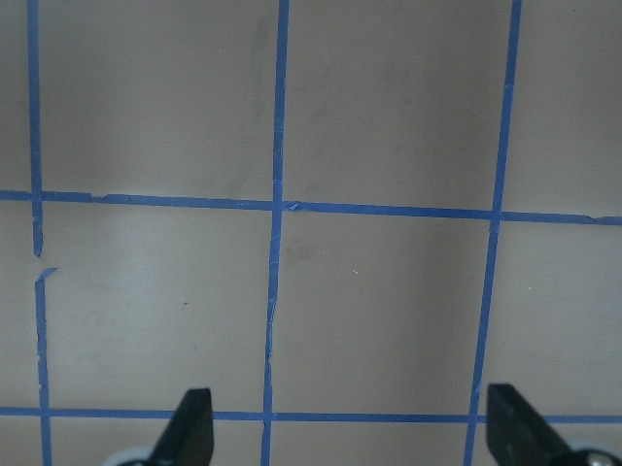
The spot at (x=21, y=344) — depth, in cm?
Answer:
roughly 47.8 centimetres
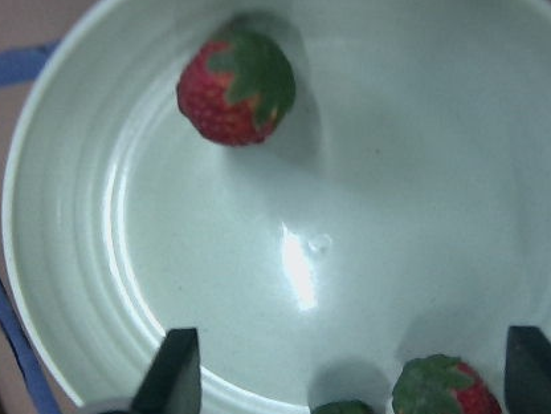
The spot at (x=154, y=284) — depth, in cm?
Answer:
roughly 21.8 centimetres
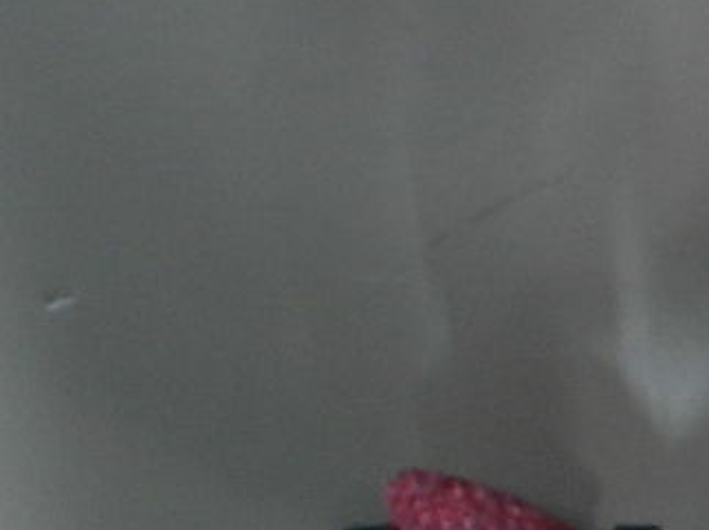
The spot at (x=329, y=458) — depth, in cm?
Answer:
roughly 17.1 centimetres
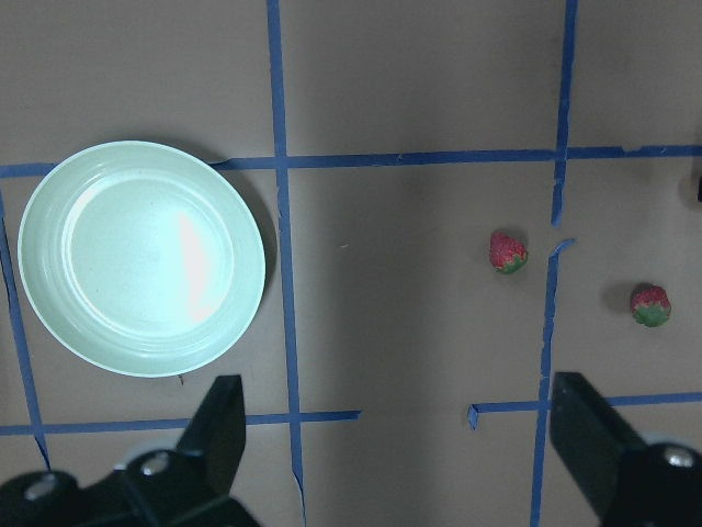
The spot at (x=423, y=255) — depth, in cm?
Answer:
roughly 45.4 centimetres
